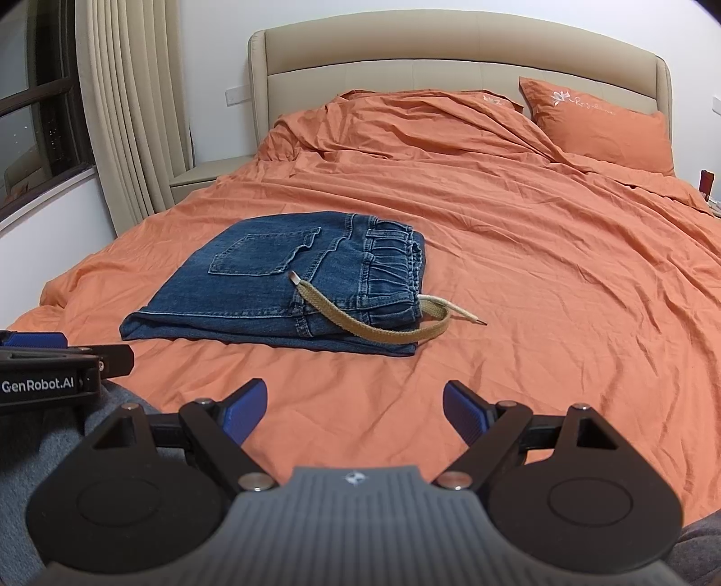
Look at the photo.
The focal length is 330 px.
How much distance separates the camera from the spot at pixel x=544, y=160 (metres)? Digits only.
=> 0.811
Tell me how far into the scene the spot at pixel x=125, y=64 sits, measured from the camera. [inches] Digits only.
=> 35.1
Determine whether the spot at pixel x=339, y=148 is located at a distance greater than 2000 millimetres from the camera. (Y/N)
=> N.
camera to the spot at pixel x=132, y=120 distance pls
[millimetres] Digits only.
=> 1047
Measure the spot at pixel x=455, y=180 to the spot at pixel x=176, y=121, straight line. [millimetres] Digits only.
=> 1478
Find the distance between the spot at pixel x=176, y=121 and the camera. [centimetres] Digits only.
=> 136.6
